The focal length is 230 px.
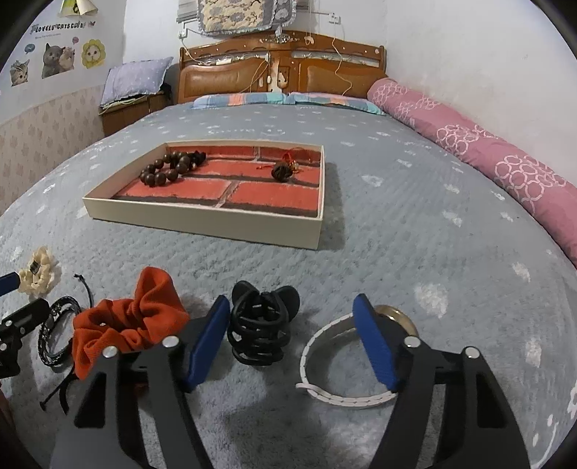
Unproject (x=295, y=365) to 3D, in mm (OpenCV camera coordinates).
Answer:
(5, 83, 125)

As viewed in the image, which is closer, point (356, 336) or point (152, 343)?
point (152, 343)

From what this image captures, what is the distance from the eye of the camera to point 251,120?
29.80 inches

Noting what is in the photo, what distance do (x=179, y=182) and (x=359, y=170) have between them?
303 mm

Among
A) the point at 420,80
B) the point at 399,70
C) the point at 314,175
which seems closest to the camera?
the point at 314,175

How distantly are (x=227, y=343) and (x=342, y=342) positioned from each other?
0.256 feet

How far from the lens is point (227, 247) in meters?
0.209

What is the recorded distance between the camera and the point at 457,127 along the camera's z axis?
2.130 feet

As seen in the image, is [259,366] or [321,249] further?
[321,249]

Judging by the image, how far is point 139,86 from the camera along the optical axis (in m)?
1.220

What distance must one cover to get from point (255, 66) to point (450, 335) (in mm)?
1968

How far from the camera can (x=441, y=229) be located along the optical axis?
0.242 metres

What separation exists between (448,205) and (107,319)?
0.440 metres

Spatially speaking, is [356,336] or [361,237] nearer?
[356,336]

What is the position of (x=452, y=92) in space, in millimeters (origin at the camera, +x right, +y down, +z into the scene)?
(874, -767, 772)

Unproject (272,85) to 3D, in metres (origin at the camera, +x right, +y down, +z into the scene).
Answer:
(-0.132, -1.185, 1.508)

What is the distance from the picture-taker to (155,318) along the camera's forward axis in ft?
0.355

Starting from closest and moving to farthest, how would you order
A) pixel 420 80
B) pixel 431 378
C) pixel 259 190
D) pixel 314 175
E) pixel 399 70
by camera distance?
pixel 431 378
pixel 259 190
pixel 314 175
pixel 420 80
pixel 399 70

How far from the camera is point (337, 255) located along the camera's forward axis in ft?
0.671

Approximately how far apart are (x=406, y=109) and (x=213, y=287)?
1.308 meters

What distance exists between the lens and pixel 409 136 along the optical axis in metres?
0.745

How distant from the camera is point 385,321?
84mm

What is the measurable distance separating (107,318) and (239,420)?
0.108 metres
